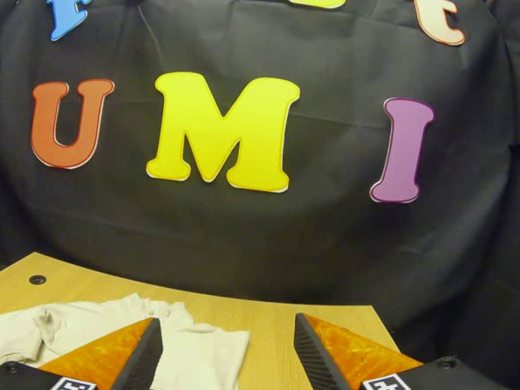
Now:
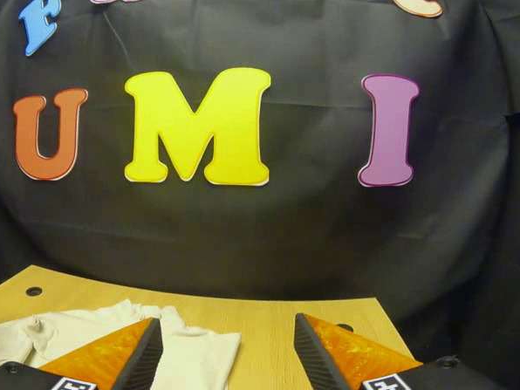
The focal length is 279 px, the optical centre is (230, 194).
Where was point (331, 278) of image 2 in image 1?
[332, 285]
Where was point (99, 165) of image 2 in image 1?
[118, 158]
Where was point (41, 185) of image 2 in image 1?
[54, 172]
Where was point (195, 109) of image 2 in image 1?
[224, 113]
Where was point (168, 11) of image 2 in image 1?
[204, 13]
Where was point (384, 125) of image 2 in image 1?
[399, 146]
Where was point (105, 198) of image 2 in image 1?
[120, 191]
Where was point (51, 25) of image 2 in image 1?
[82, 13]
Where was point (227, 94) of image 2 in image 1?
[256, 102]
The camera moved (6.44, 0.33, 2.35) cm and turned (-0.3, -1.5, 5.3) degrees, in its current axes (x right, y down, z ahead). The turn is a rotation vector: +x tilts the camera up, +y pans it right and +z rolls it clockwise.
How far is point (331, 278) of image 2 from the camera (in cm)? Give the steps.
In image 1: (332, 285)
Lens distortion: too large to triangulate
Depth ≈ 72.4 cm
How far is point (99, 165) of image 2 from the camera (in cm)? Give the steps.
In image 1: (118, 158)
Lens distortion: too large to triangulate
Depth ≈ 71.3 cm
